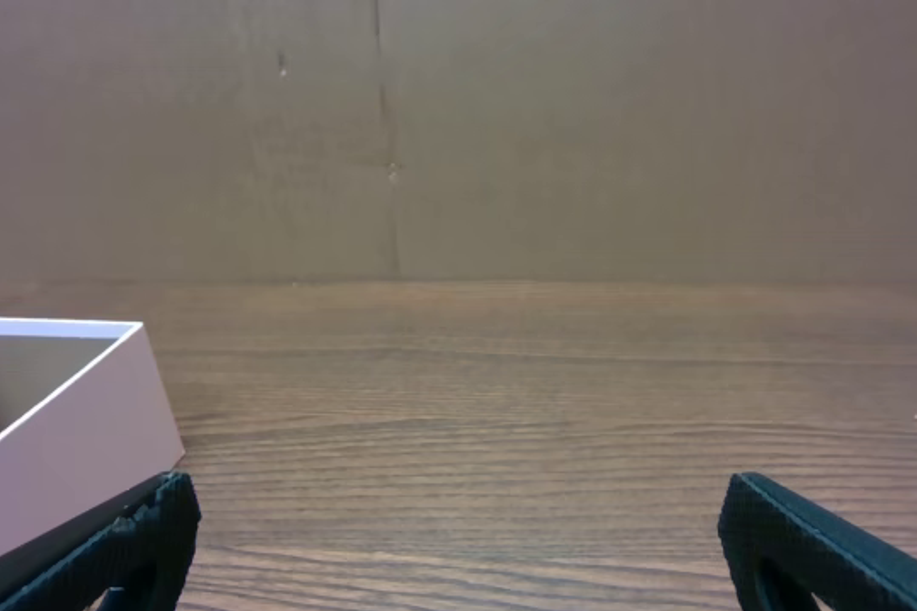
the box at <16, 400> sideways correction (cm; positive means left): 31
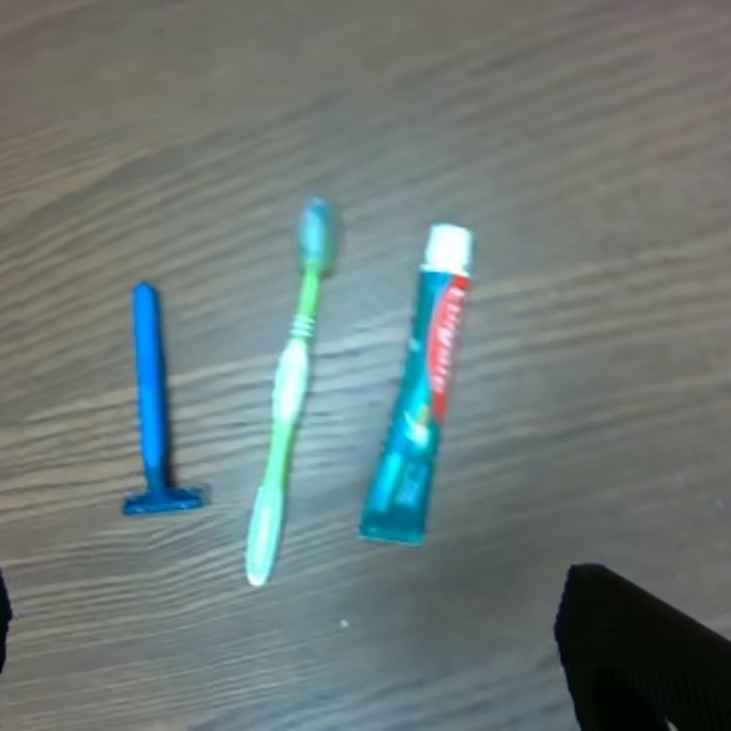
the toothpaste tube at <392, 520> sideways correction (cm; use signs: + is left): -5
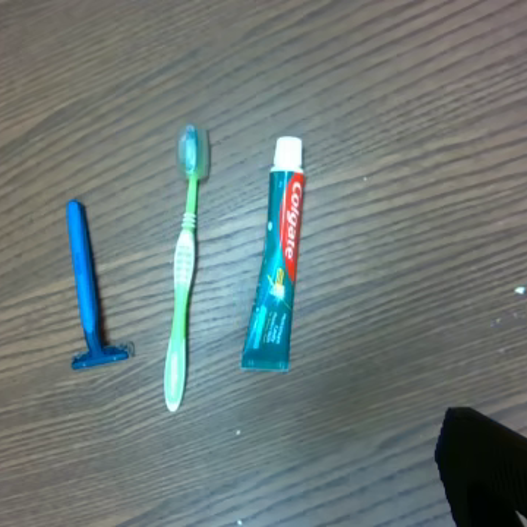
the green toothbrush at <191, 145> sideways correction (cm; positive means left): 1
